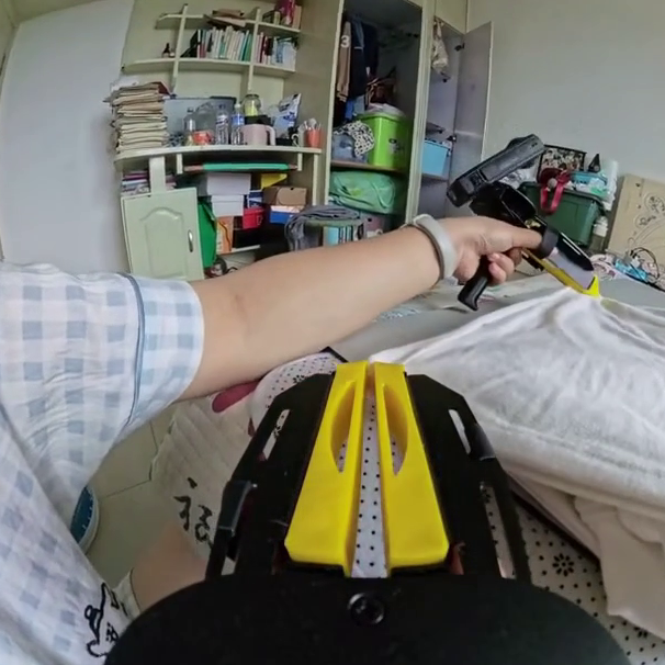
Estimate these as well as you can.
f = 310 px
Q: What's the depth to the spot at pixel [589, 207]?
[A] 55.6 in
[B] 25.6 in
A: A
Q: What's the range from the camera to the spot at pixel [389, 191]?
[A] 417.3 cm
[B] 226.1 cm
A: B
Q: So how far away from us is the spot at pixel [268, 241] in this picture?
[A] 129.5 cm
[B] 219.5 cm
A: B
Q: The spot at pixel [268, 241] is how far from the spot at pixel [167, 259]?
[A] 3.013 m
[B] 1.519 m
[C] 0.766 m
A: C
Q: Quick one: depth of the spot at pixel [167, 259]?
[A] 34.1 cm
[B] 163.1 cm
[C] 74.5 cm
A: B
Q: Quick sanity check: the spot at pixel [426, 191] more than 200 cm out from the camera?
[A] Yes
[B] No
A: A
